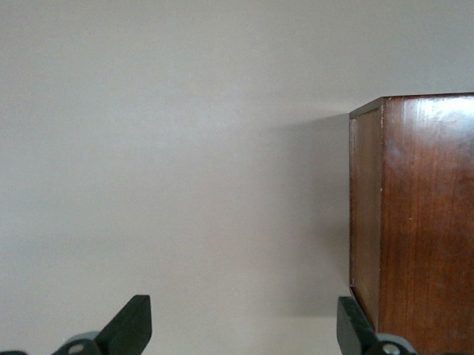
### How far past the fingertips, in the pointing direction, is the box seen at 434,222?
~23.2 cm

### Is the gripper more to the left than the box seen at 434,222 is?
yes

